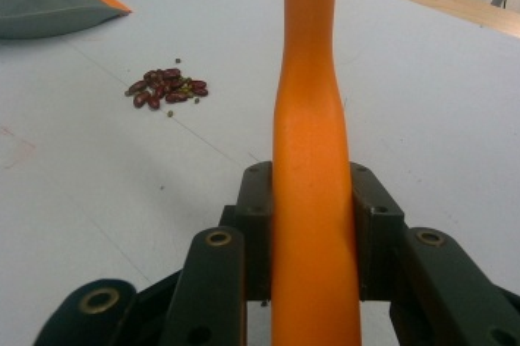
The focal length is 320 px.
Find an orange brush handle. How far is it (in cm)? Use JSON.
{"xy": [314, 249], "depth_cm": 8.0}
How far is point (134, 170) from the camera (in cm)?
22.4
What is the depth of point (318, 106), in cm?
10.2
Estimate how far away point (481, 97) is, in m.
0.272
